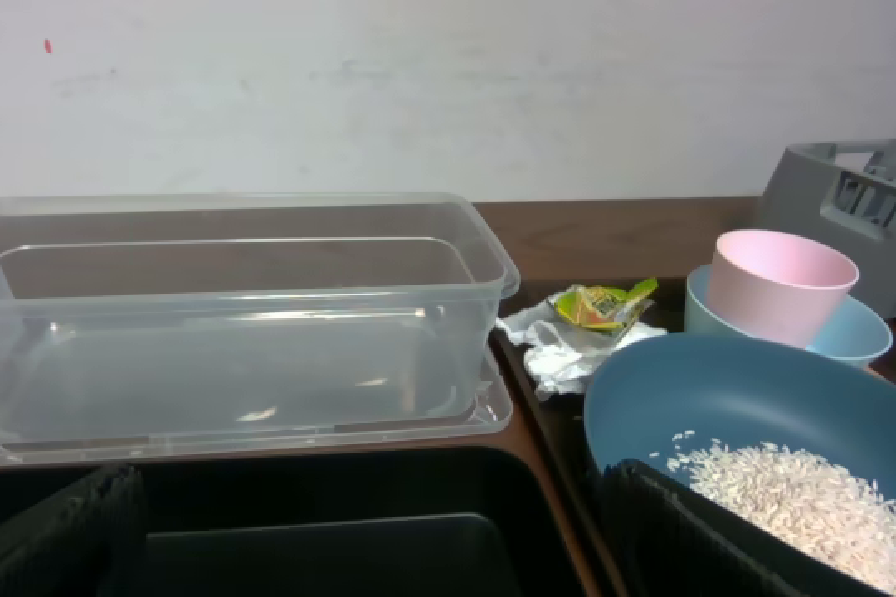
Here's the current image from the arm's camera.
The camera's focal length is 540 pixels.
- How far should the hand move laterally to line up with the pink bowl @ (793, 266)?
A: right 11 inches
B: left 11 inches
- A: right 11 inches
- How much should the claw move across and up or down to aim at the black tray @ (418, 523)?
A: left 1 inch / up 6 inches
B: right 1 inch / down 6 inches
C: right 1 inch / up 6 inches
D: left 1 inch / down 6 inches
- B: right 1 inch / down 6 inches
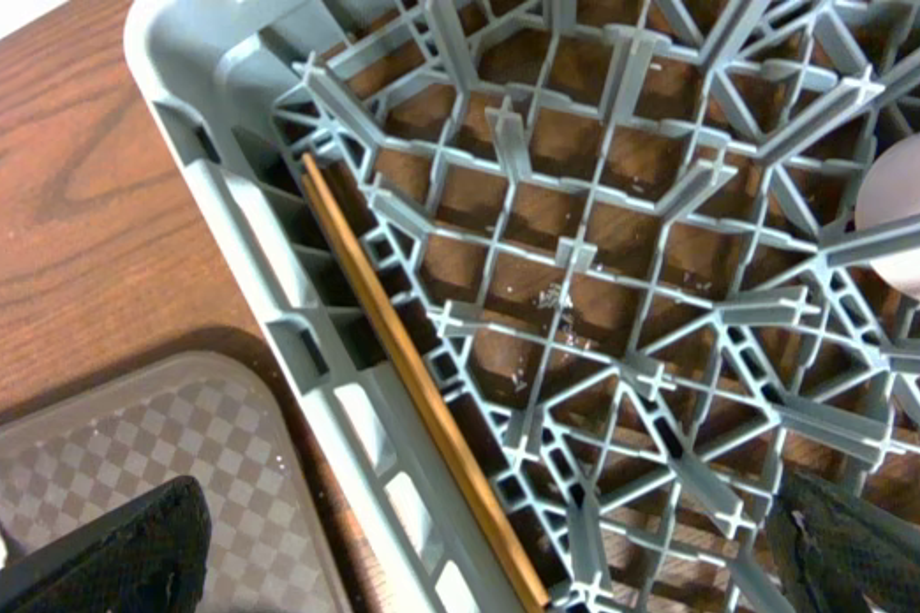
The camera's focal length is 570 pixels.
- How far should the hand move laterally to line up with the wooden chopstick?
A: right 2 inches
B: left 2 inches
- B: left 2 inches
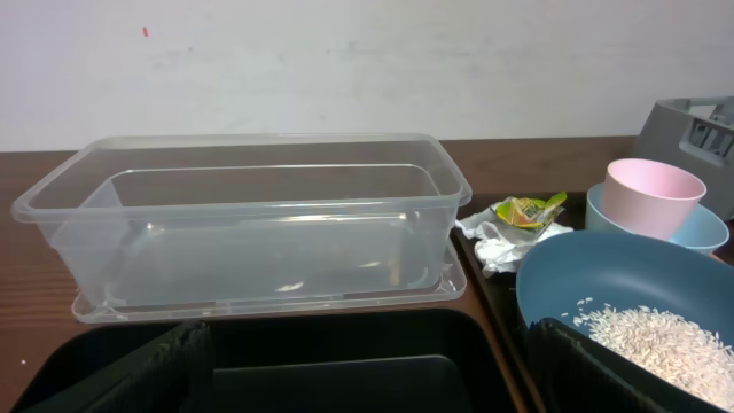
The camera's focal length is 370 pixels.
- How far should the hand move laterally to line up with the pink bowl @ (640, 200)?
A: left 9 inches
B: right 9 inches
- B: right 9 inches
